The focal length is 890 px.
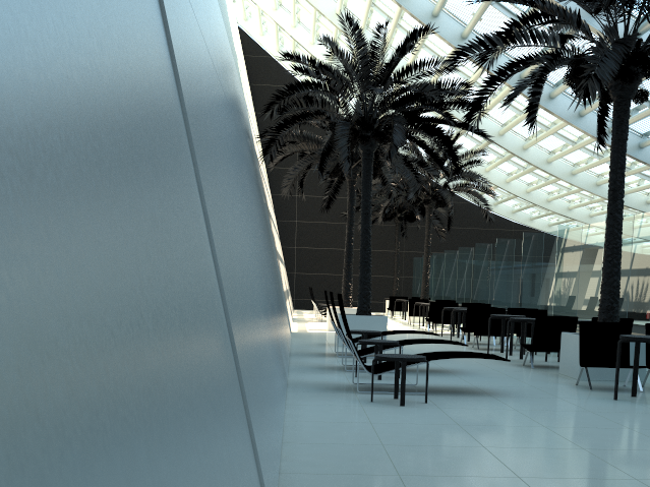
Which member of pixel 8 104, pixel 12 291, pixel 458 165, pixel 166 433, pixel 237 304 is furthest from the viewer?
pixel 458 165

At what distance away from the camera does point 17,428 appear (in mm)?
1092

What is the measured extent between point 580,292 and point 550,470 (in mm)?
12731

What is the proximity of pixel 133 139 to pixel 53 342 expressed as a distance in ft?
4.50

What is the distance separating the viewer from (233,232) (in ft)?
20.4

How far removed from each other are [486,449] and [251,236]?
363cm

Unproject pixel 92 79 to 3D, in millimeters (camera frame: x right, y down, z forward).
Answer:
(-537, -368, 2182)

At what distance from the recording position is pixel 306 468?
5.92 m

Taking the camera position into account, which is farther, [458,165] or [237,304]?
[458,165]

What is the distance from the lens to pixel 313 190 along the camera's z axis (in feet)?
143

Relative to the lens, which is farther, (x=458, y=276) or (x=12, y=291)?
(x=458, y=276)

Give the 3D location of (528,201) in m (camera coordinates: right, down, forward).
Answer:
(8.47, -1.69, 37.46)

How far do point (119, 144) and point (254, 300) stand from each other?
4.90 meters

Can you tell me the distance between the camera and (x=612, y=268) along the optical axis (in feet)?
43.2

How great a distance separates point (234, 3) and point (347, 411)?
3701 centimetres

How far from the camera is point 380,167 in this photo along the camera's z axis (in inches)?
972

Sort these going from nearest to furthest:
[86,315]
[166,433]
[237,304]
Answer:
1. [86,315]
2. [166,433]
3. [237,304]

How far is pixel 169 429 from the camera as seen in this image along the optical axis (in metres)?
2.14

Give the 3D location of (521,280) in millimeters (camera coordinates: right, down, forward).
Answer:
(4690, 867, 21204)

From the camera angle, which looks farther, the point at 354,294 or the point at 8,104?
the point at 354,294

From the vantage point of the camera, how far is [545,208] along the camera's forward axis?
37.4m

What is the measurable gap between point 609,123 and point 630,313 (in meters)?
11.0

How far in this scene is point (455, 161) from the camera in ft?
60.8
